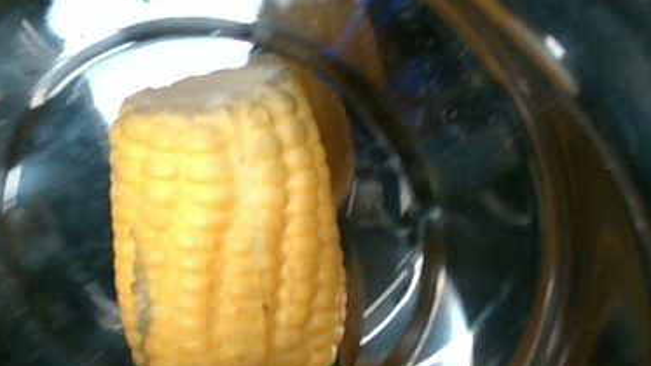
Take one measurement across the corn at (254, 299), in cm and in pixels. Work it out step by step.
Real size ≈ 4.1 cm
Endpoints: (117, 299), (344, 299)
Size in the image = 344 − 117 = 227 px
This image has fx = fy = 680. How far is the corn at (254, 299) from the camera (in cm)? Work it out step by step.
Distance from the camera = focal length × real size / size in the image = 680 × 4.1 / 227 = 12.3 cm
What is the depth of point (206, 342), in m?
0.116
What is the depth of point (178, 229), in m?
0.112
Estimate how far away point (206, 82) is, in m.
0.123
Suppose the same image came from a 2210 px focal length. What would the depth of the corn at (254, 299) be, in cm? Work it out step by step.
Distance from the camera = focal length × real size / size in the image = 2210 × 4.1 / 227 = 39.9 cm
